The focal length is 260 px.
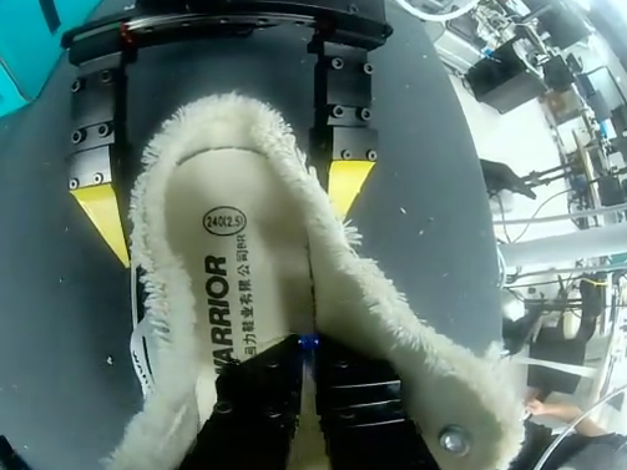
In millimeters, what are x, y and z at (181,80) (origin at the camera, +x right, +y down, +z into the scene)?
(-78, -94, 123)

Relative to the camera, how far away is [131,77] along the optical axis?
11.2 centimetres

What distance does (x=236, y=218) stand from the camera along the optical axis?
0.097 m

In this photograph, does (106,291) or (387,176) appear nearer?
(106,291)

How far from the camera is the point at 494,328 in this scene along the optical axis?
177 millimetres

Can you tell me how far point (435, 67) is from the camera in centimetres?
21.3

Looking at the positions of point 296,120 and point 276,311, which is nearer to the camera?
point 276,311

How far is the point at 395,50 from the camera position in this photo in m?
0.195

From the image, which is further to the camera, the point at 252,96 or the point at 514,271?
the point at 514,271

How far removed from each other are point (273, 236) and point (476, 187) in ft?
0.611

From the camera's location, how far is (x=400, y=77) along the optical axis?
0.186 metres

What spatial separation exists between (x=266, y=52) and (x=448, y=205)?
6.60 inches

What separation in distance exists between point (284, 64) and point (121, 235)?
5.67 inches

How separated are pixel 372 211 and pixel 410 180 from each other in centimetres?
4.2

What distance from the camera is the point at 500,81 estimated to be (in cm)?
124.1

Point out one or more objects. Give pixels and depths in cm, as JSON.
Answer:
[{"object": "insole", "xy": [224, 264], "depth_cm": 9.6}]

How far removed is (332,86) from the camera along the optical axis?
0.284ft

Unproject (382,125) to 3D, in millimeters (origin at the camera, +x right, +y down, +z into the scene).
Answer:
(47, -75, 166)
